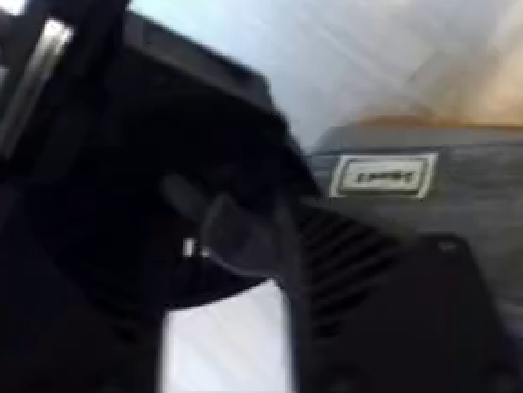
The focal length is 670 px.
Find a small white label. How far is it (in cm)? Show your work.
Location: (367, 175)
Edges: (333, 175), (431, 175)
Size in the image = 431 − 333 = 98 px
Actual size ≈ 3.6 cm
Depth = focal length × actual size / size in the image = 670 × 3.6 / 98 = 24.6 cm
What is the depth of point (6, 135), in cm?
16.7
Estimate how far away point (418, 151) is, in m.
0.246
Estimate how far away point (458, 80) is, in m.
0.269
